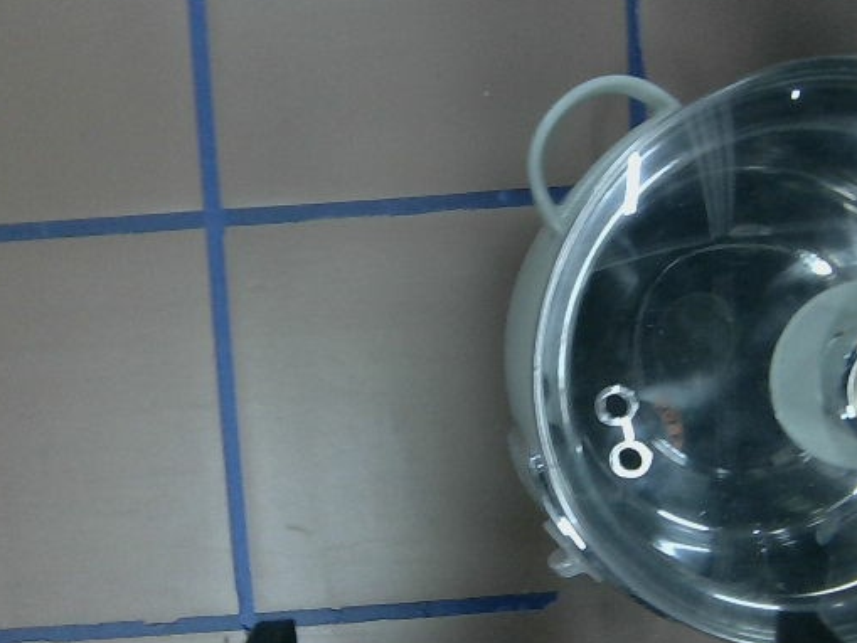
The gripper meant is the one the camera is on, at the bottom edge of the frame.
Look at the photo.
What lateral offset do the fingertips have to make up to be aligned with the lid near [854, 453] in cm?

12.6 cm to the right

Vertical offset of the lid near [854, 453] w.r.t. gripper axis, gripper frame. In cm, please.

0.9 cm up

